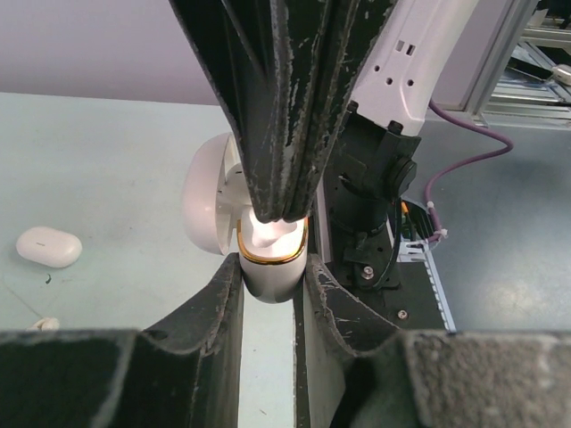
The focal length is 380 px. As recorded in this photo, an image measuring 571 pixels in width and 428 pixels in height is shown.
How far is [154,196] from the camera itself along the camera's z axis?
485mm

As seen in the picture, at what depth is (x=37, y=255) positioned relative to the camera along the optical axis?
0.388 meters

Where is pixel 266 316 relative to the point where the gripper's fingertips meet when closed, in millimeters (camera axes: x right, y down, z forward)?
(-16, 83, 230)

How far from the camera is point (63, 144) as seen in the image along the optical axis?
0.545m

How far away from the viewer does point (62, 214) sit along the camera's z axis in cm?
45.2

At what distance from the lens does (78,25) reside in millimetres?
604

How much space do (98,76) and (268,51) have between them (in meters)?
0.698

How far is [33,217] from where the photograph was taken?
0.446 m

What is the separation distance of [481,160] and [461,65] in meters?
0.183

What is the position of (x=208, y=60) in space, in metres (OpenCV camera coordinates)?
(-0.017, -0.034, 0.085)

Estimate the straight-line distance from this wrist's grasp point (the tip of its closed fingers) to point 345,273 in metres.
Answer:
0.271

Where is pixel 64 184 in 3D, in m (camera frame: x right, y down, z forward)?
(-0.284, -0.038, 0.488)

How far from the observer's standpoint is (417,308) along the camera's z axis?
391mm

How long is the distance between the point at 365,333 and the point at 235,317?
0.122 feet

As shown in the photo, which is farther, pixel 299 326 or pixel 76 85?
pixel 76 85

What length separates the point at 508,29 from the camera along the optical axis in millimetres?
603

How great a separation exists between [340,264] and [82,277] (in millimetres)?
270

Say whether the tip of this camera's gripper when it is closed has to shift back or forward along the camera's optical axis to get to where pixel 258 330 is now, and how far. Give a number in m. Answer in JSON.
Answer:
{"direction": "forward", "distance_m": 0.218}

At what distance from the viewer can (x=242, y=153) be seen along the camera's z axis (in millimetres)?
97

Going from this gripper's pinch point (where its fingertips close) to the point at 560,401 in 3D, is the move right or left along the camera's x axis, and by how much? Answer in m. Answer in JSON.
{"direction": "right", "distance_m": 0.025}

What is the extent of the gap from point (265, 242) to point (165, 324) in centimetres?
4.5

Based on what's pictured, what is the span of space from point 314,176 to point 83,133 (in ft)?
1.873

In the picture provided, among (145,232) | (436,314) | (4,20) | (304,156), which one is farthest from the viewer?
(4,20)

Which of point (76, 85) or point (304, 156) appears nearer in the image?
point (304, 156)

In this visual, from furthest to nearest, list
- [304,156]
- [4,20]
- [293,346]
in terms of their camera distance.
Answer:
[4,20] → [293,346] → [304,156]

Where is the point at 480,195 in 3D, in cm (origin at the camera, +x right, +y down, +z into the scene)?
(27.0, -2.5, 53.1)

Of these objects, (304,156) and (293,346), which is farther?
(293,346)
